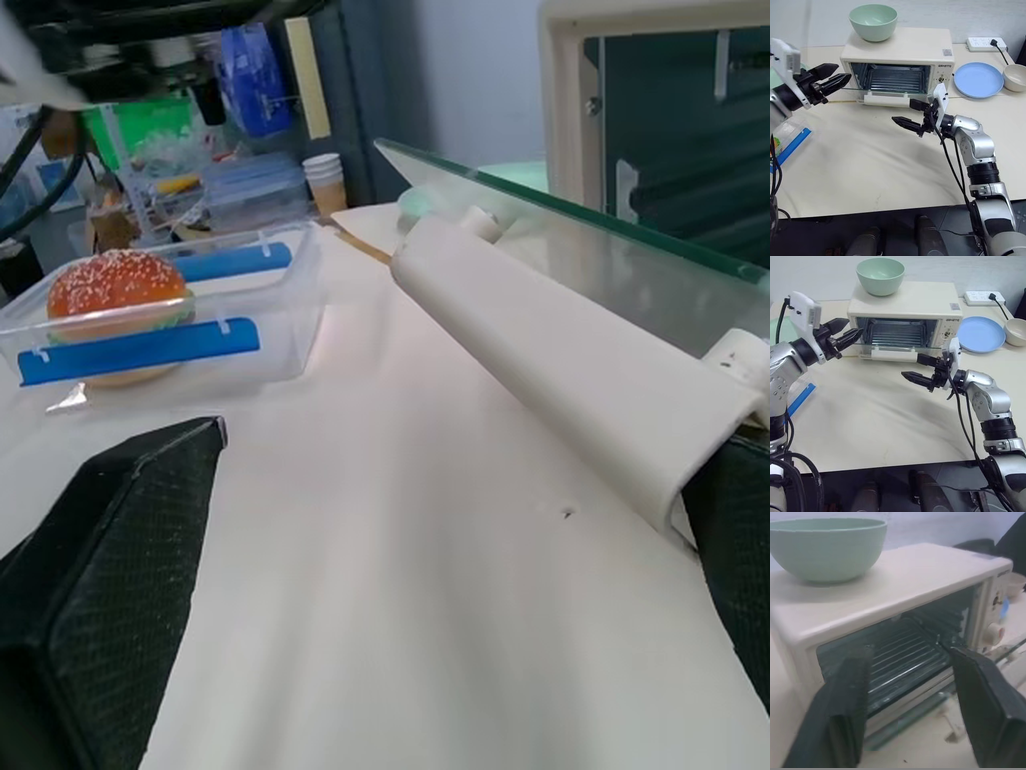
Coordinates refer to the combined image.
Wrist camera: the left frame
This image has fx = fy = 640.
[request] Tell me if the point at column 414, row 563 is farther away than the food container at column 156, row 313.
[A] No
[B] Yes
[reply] [A] No
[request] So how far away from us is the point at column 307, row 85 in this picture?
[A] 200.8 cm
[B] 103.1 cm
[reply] [B] 103.1 cm
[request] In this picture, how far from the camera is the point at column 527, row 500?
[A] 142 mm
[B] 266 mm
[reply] [B] 266 mm
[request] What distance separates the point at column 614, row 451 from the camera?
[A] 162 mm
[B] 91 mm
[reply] [B] 91 mm
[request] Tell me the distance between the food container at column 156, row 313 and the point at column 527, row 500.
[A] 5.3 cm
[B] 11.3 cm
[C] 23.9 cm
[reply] [C] 23.9 cm
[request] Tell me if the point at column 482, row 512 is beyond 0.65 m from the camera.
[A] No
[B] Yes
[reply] [A] No
